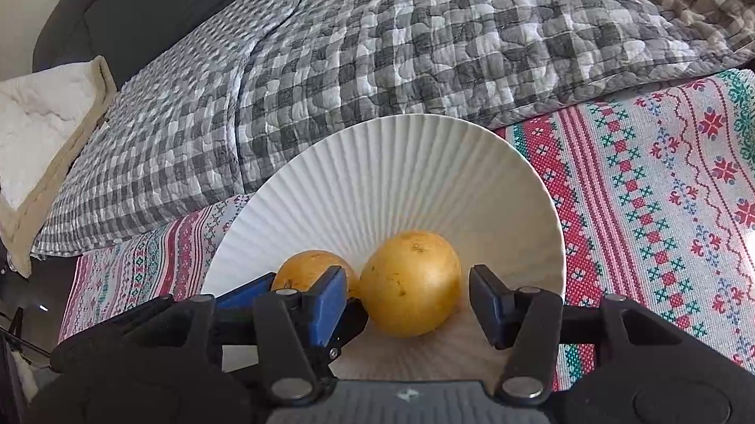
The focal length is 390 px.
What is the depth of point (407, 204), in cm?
22.1
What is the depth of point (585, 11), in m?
0.214
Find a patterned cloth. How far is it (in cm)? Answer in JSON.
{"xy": [472, 9], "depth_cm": 25.3}
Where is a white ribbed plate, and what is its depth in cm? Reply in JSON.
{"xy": [381, 178], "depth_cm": 23.2}
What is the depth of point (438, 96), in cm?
24.8
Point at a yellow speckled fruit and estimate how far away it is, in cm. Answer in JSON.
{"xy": [410, 282], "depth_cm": 16.1}
